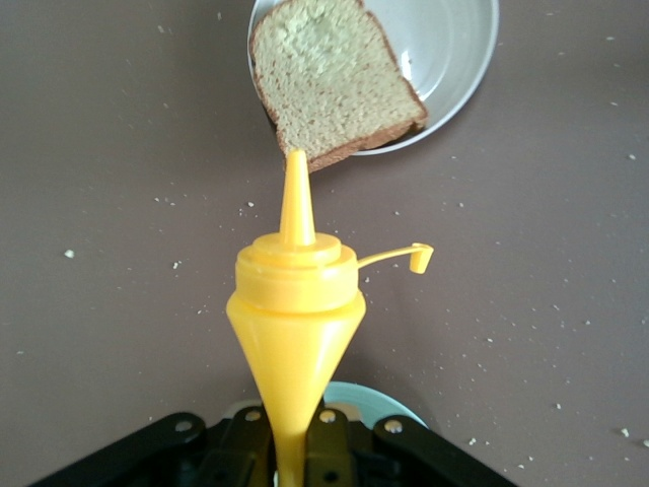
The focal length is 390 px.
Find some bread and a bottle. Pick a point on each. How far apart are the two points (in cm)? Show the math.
Bread: pixel (334, 81), depth ≈ 30.2 cm
Bottle: pixel (296, 304), depth ≈ 10.8 cm
Gap in the image plane ≈ 14.3 cm
Depth gap = 30.2 - 10.8 = 19.4 cm
Straight-line distance = √(gap in the image plane² + depth gap²) = √(14.3² + 19.4²) = 24.1 cm
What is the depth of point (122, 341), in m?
0.39
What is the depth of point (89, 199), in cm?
39.6
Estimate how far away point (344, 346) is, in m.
0.12
